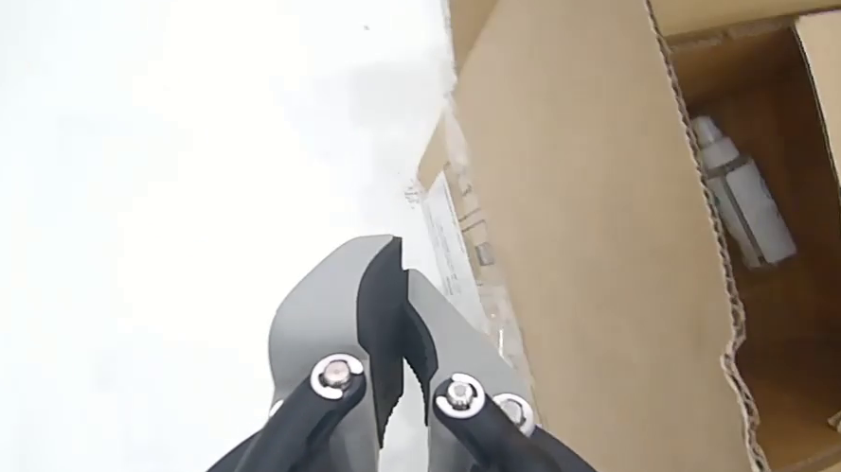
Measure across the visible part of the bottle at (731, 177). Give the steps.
Actual size ~ 13.4 cm
Edges: (702, 115), (773, 264)
Size in pixels = sqrt((773 - 702)**2 + (264 - 115)**2) = 165 px
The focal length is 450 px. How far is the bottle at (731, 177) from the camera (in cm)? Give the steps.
Depth = focal length * actual size / size in pixels = 450 * 13.4 / 165 = 36.5 cm
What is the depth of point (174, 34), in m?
0.349
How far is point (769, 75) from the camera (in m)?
0.332
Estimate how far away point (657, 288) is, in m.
0.110
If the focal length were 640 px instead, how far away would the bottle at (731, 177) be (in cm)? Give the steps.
Depth = focal length * actual size / size in pixels = 640 * 13.4 / 165 = 52.0 cm
